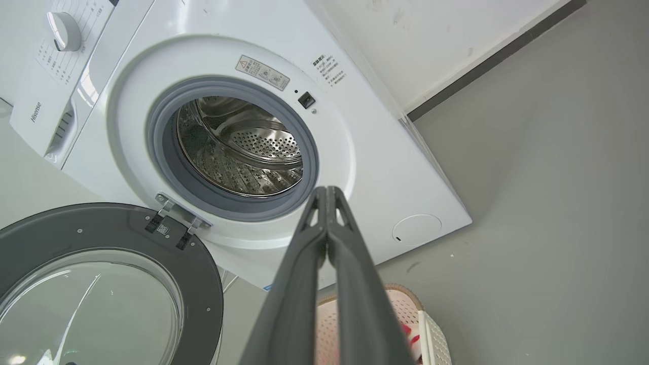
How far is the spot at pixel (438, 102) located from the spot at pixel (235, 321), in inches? 49.0 in
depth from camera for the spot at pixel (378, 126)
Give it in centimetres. 43.2 cm
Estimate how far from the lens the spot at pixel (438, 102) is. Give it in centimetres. 99.8 cm
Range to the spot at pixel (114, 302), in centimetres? 46.6 cm
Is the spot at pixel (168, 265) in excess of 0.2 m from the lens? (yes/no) yes
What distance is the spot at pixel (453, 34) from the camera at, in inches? 33.8 in
